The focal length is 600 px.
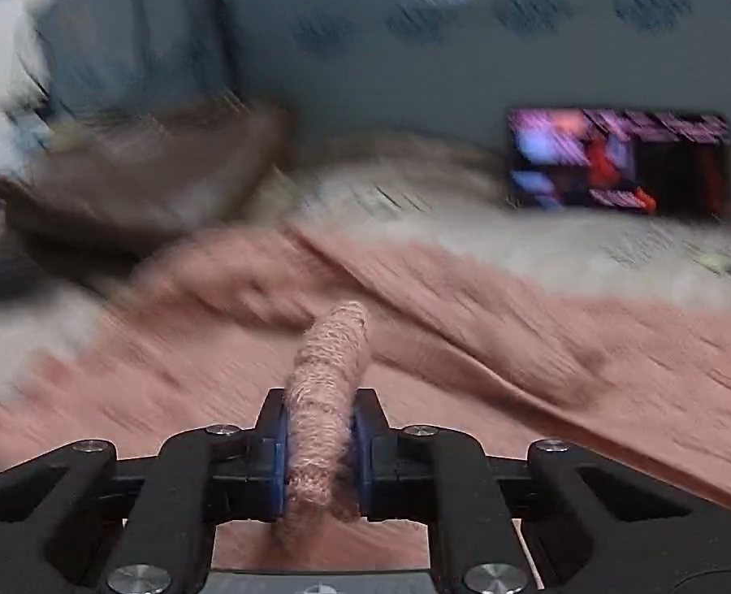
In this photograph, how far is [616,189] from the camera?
0.39 metres

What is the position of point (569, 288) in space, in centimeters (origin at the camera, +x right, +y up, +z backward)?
(10.5, 0.4, -30.0)

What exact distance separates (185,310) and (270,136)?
18.3 centimetres

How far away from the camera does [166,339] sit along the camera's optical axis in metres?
0.31

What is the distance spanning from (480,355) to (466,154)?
0.824 feet

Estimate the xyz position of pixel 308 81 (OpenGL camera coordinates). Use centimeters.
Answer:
(-4.8, 18.3, -49.3)

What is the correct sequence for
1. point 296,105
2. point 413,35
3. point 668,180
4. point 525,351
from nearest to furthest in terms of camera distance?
point 525,351
point 668,180
point 413,35
point 296,105

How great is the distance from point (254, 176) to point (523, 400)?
0.26 metres

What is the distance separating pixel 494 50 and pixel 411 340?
0.842 feet

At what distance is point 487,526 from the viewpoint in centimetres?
6.9

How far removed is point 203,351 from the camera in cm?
29.5

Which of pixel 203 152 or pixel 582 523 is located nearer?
pixel 582 523

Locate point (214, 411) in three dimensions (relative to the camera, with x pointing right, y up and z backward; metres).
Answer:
(-0.065, -0.050, -0.253)

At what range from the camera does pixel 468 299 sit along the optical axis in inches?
10.96

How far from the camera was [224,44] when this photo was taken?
1.867ft

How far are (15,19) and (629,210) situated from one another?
2415 millimetres

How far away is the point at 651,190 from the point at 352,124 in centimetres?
24.9

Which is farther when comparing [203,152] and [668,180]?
[203,152]

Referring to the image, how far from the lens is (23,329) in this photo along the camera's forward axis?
354 millimetres

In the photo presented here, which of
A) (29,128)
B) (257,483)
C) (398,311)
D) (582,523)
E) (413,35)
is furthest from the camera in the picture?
(29,128)

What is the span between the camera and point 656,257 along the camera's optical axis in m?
0.32

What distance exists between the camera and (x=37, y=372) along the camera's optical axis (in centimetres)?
27.8

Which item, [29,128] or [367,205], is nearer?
[367,205]
